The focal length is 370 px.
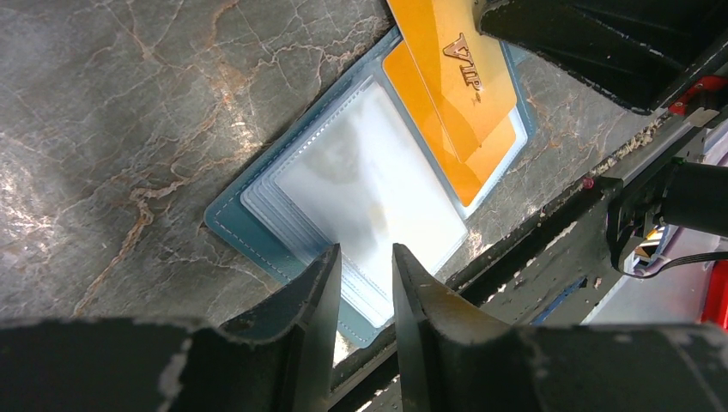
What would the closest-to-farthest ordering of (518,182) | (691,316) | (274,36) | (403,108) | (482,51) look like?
(274,36), (403,108), (482,51), (518,182), (691,316)

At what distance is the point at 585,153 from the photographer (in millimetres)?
274

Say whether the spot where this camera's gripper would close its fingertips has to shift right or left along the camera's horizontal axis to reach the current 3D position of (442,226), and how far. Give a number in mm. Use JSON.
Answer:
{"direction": "right", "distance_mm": 37}

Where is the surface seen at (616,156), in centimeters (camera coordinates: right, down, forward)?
(22.0, -4.6, 32.9)

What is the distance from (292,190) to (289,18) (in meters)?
0.059

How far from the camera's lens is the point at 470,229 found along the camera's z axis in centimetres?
21.3

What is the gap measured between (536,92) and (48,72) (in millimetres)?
222

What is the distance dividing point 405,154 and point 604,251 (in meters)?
0.271

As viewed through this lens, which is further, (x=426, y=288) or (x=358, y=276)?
(x=358, y=276)

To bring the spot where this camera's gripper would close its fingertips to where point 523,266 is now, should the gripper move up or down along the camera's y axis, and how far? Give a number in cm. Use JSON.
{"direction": "down", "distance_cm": 2.3}

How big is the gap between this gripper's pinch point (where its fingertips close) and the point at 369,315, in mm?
38

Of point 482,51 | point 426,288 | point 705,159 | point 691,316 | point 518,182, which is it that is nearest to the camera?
point 426,288

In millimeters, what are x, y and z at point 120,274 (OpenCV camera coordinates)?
(-78, 21, 115)

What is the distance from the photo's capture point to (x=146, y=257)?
0.119 meters

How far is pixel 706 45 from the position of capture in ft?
0.416

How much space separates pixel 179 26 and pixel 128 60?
0.018 m

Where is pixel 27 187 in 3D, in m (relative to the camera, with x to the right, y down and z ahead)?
(-0.091, -0.005, 0.098)

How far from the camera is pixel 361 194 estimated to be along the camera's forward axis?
149mm

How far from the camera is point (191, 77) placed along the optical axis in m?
0.114

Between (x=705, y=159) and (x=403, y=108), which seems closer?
(x=403, y=108)

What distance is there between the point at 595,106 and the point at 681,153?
0.194 m

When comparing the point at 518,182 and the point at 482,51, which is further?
the point at 518,182

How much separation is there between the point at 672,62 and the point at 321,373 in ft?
0.520

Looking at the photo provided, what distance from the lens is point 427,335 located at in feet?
0.216

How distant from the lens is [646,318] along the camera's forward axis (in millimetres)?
474

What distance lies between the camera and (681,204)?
0.337 metres

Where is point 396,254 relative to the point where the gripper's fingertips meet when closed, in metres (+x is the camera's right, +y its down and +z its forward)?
(0.011, -0.002, -0.021)
